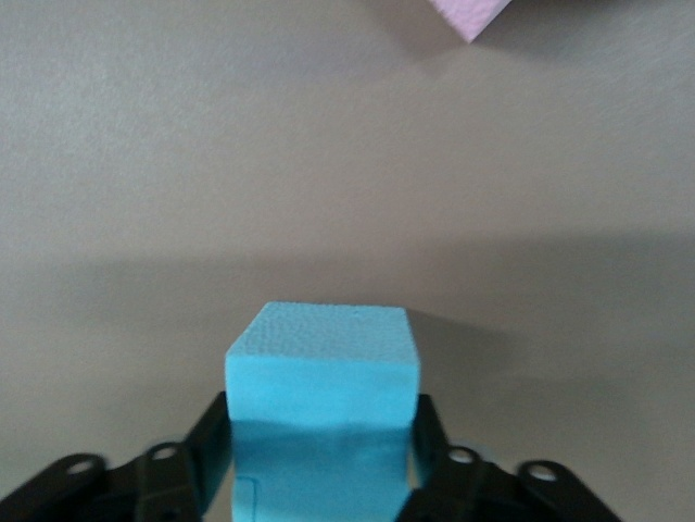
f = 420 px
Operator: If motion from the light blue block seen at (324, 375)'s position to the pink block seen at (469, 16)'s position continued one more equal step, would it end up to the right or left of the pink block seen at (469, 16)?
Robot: Right.
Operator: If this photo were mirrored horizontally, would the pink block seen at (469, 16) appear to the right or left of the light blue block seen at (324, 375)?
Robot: Left.
